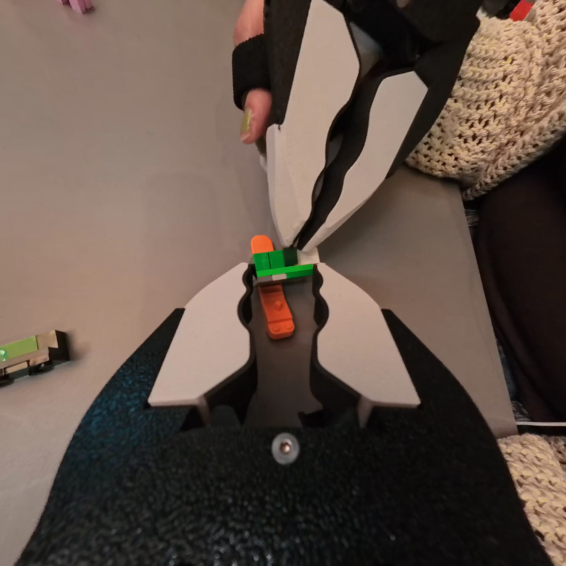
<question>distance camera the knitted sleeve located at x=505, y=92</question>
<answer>Around 19 centimeters</answer>
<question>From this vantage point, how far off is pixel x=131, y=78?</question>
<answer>Around 19 centimeters</answer>
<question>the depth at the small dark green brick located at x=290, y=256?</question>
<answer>Around 13 centimeters</answer>
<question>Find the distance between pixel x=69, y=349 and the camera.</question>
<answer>Around 13 centimeters</answer>
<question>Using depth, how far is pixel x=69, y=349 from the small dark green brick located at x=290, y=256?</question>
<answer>Around 13 centimeters</answer>
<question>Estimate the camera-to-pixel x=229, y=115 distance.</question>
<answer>Around 21 centimeters</answer>
